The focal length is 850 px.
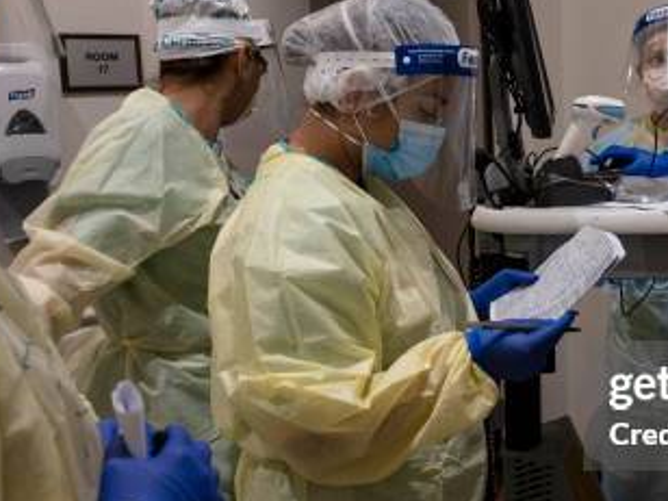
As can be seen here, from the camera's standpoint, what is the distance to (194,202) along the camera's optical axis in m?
1.64

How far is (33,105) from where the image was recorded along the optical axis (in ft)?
6.02

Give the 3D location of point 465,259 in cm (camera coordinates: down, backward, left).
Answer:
(2, -223, -35)

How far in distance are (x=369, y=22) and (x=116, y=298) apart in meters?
0.79

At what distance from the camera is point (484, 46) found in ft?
5.22

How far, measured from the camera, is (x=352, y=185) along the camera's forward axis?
1.19m

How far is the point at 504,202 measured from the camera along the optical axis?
1487 mm

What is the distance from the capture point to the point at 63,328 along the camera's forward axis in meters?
1.51

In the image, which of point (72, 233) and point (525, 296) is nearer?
point (525, 296)

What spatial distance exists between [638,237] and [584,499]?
0.43 metres

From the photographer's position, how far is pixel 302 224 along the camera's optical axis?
3.41 ft

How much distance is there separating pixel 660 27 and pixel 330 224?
1477 mm

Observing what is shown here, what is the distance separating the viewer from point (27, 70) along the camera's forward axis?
152 cm

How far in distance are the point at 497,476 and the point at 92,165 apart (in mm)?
1031

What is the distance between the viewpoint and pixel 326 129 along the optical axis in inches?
48.2

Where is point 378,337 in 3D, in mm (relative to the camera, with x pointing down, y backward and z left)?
(107, -1049, -56)

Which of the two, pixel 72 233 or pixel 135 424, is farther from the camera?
pixel 72 233

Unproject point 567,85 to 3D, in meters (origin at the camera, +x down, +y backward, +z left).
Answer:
(-0.57, -2.83, -0.80)

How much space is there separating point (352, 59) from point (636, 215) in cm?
47

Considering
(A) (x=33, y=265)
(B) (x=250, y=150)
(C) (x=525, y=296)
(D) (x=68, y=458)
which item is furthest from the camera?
(B) (x=250, y=150)

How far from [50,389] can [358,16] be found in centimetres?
70

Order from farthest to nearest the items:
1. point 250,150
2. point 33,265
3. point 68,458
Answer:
point 250,150 → point 33,265 → point 68,458

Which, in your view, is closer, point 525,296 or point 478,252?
point 525,296
